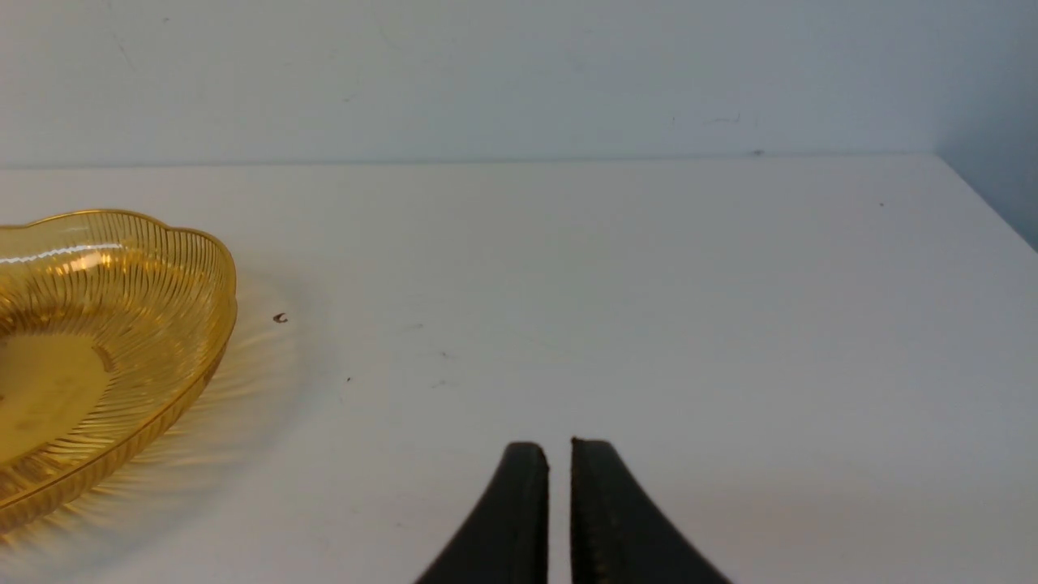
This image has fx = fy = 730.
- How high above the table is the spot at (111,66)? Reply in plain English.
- It's 2.9 inches up.
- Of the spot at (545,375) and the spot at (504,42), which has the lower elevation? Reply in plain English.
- The spot at (545,375) is lower.
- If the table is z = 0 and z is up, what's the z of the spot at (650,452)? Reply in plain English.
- Its height is 0.0 inches.
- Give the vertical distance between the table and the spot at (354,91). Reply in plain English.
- Its height is 2.2 inches.
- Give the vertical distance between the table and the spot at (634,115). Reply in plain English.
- Its height is 1.3 inches.
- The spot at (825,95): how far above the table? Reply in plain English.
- It's 1.9 inches up.
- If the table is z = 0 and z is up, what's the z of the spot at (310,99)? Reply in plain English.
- It's 1.9 inches up.
